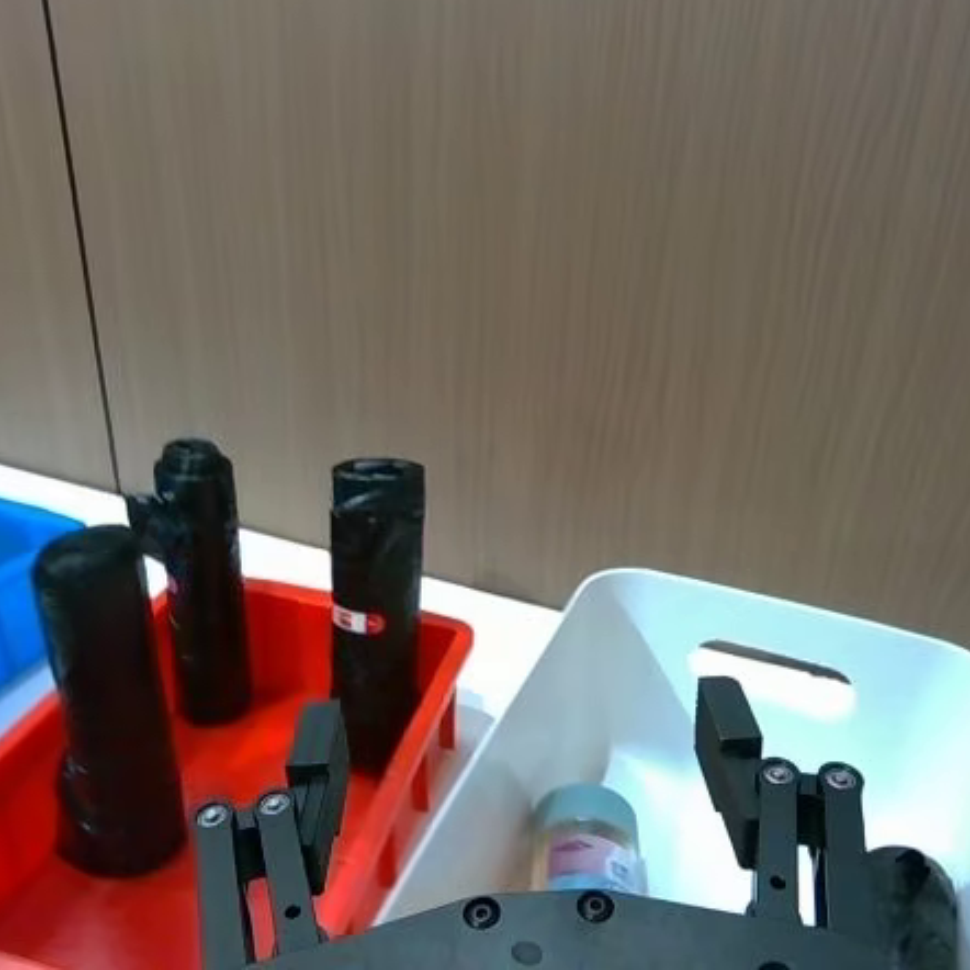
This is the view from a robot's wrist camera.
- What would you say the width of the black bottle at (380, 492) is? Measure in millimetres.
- 42mm
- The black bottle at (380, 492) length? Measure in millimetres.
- 161mm
